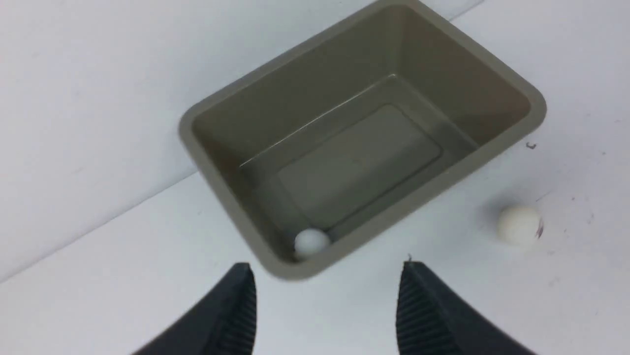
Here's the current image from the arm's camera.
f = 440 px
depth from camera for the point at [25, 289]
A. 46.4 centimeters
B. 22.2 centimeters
A.
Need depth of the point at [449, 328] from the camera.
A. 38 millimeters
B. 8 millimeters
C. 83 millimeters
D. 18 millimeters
C.
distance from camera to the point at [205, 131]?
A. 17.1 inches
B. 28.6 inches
A.
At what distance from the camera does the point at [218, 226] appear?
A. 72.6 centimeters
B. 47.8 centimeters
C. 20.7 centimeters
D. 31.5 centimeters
B.
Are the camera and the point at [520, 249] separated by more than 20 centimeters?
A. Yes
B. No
A.
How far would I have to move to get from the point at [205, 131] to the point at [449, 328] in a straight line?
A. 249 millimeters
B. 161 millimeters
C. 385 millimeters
C.
